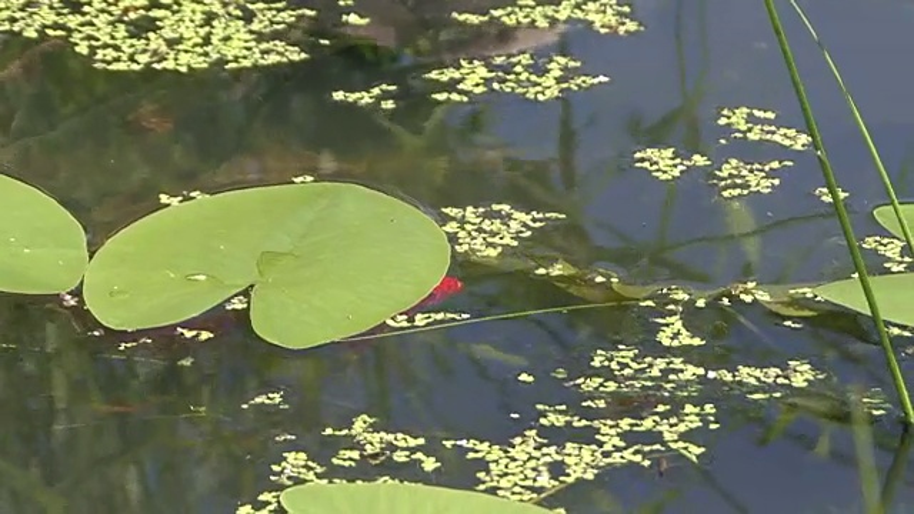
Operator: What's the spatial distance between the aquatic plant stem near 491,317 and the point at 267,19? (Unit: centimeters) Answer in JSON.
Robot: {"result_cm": 37.7}
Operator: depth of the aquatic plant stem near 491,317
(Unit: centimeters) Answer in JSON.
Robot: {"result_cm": 107.1}
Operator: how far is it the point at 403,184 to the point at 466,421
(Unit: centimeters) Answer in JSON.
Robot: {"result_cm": 21.8}
